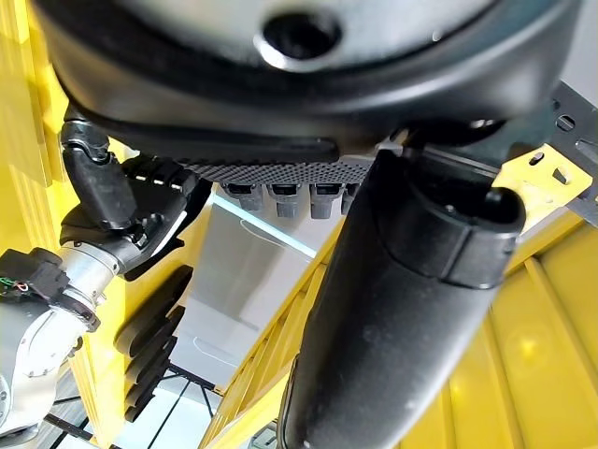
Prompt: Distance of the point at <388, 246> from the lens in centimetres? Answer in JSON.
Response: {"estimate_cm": 6.1}

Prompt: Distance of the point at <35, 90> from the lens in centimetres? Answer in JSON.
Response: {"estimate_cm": 23.8}

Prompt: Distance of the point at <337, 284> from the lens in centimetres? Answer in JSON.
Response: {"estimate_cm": 7.2}

